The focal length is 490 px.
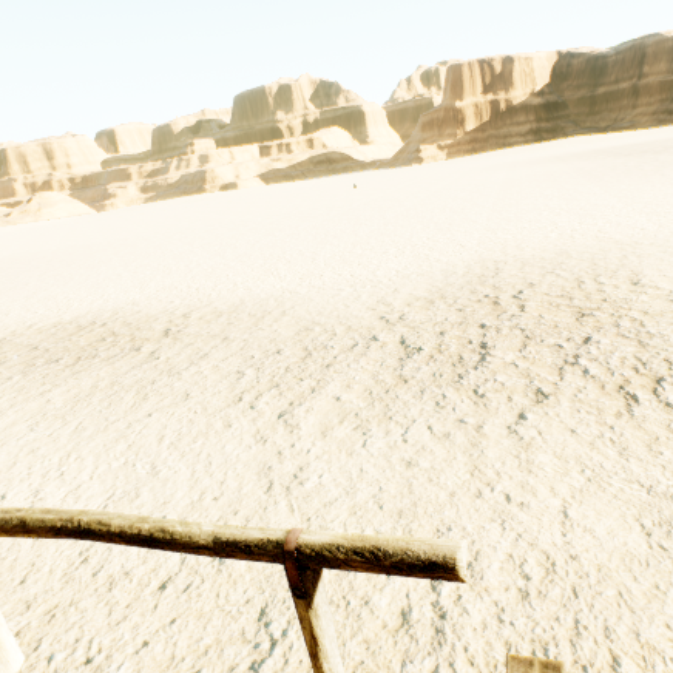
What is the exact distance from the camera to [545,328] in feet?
18.5

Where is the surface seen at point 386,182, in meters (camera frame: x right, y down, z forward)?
(4.82, -14.17, 46.35)

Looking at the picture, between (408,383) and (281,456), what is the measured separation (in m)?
1.53

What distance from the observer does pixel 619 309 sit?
19.0ft

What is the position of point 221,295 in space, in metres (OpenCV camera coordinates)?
(-2.31, -0.81, 10.37)

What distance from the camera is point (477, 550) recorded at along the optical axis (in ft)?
8.75

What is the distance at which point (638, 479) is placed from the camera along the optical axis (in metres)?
2.95

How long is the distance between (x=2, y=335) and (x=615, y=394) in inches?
422

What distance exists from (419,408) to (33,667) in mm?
3078

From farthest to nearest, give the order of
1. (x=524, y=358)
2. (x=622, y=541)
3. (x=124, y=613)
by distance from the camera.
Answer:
1. (x=524, y=358)
2. (x=124, y=613)
3. (x=622, y=541)

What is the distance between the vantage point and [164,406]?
5.40 metres

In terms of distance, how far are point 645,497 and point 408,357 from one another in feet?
9.89

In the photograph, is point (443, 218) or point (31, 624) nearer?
point (31, 624)

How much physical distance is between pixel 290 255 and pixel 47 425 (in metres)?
9.25

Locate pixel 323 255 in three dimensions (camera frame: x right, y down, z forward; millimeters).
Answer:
(-295, -2093, 13098)

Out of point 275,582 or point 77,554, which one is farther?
point 77,554

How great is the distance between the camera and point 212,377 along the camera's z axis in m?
6.00

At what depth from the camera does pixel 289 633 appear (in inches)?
94.8

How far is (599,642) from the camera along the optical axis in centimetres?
203

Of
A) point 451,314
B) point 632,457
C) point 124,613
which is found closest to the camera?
point 124,613

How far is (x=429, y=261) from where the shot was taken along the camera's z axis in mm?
10218

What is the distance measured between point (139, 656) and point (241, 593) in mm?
545

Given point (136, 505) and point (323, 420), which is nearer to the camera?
point (136, 505)
